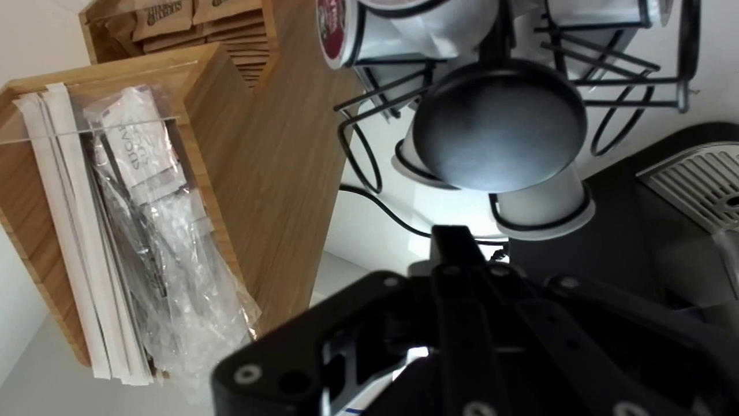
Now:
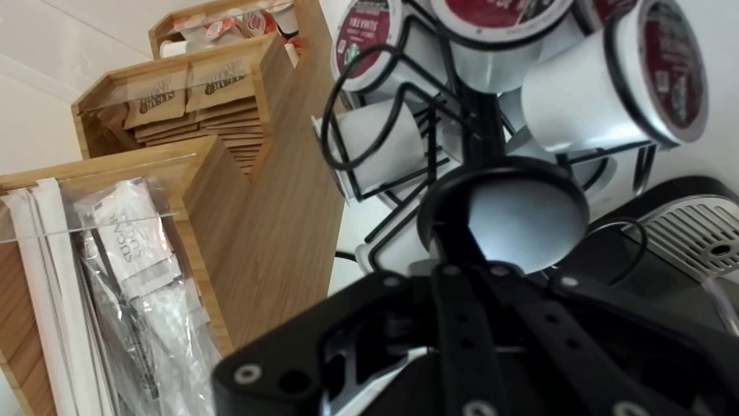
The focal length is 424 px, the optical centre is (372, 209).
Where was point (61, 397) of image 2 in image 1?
[80, 294]
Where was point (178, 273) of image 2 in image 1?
[183, 181]
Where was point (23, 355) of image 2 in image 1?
[43, 252]
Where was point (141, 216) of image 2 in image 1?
[145, 120]
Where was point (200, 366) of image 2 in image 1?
[204, 269]
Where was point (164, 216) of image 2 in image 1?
[166, 119]
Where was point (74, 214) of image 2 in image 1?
[83, 120]
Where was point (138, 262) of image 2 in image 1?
[145, 169]
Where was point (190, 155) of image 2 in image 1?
[193, 63]
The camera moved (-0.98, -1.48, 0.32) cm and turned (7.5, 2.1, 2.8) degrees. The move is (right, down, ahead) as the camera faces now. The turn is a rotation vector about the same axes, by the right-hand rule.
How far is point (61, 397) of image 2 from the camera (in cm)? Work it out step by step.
Match in image 1: (80, 294)
Lens distortion: small
Corrected for the turn = (80, 294) rotated by (-7.5, -2.1, -2.8) degrees = (51, 373)
Disparity in y = 373 - 397 = -24 px
Pixels from centre = 373 - 209 = 164 px
Depth = (focal length * move down - pixels from centre * move ahead) / disparity = (424 * (-1.48) - 164 * 0.32) / (-24) = (-627.52 - 52.48) / (-24) = -680 / (-24) = 28.3 cm
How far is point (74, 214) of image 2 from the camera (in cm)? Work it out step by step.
Match in image 1: (83, 120)
Lens distortion: small
Corrected for the turn = (83, 120) rotated by (-7.5, -2.1, -2.8) degrees = (62, 190)
Disparity in y = 190 - 214 = -24 px
Pixels from centre = 190 - 209 = -19 px
Depth = (focal length * move down - pixels from centre * move ahead) / disparity = (424 * (-1.48) - (-19) * 0.32) / (-24) = (-627.52 - (-6.08)) / (-24) = -621.44 / (-24) = 25.9 cm
